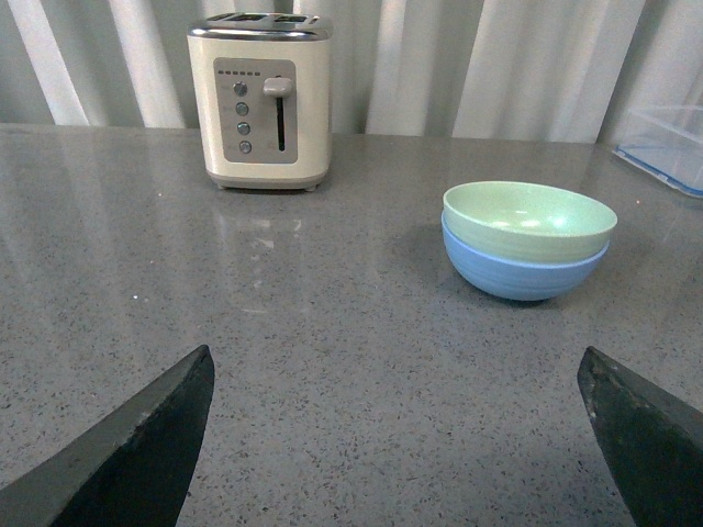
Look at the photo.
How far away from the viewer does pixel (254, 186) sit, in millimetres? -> About 527 mm
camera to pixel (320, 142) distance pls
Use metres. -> About 0.510 m
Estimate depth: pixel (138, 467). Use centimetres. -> About 7.1 cm
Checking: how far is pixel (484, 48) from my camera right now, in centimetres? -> About 69.6 cm
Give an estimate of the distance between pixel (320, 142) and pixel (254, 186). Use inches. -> About 3.7 in
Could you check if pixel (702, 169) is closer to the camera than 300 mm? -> No
